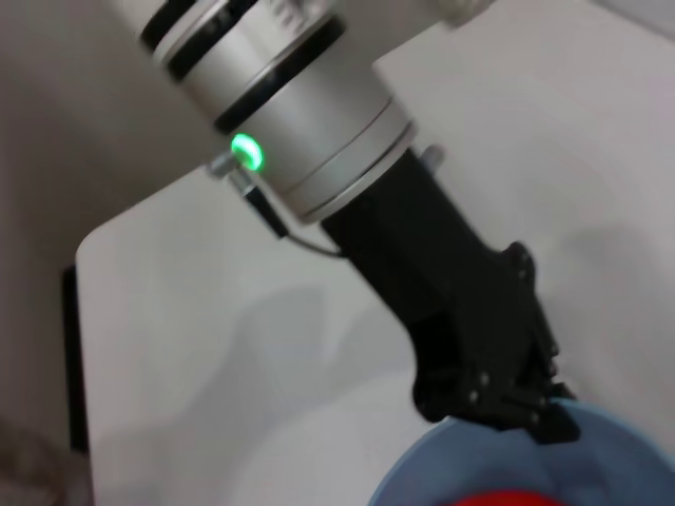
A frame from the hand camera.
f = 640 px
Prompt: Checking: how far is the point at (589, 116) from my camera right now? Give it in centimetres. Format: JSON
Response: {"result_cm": 51.8}

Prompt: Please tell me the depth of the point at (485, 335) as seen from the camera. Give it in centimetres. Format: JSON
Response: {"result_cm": 25.9}

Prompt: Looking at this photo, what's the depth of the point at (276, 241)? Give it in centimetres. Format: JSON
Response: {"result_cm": 57.0}

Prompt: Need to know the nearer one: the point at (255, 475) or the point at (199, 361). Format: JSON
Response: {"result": "point at (255, 475)"}

